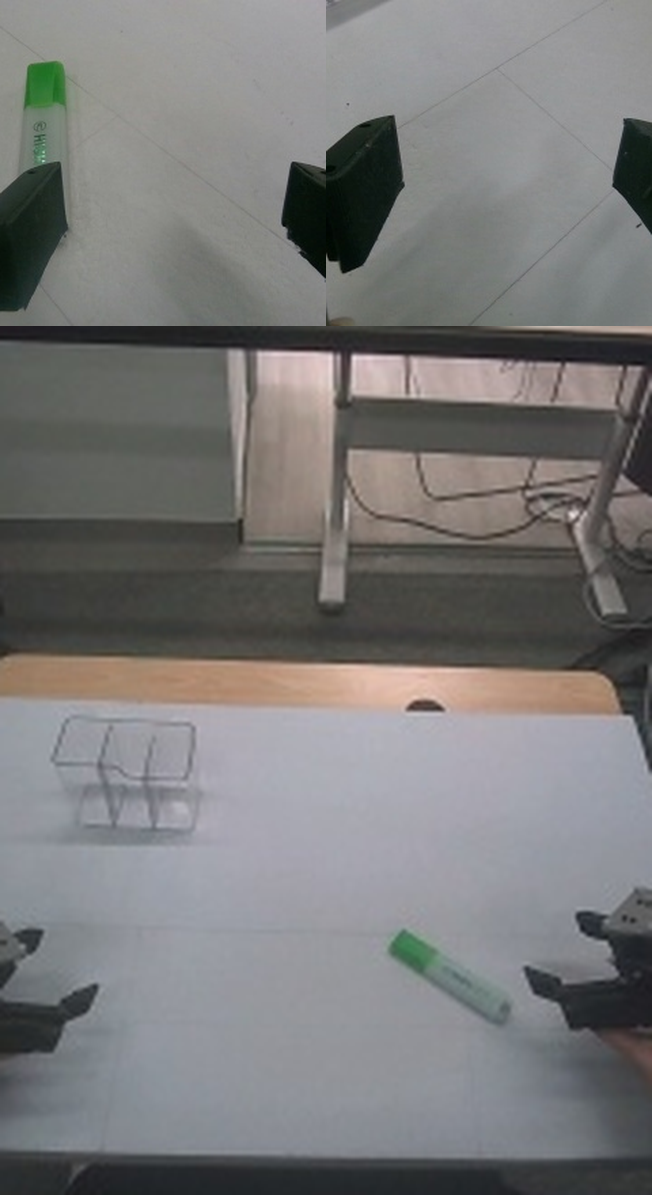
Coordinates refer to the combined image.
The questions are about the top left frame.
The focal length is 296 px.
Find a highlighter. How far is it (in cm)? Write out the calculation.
Location: (41, 116)
Opposite edges: (22, 137), (67, 137)
Size in pixels = 67 - 22 = 45 px
Physical size ~ 2.4 cm
Depth = focal length * physical size / size in pixels = 296 * 2.4 / 45 = 15.8 cm
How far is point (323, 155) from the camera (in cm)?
17.4
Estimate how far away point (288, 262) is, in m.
0.140
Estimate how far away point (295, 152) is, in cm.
17.5
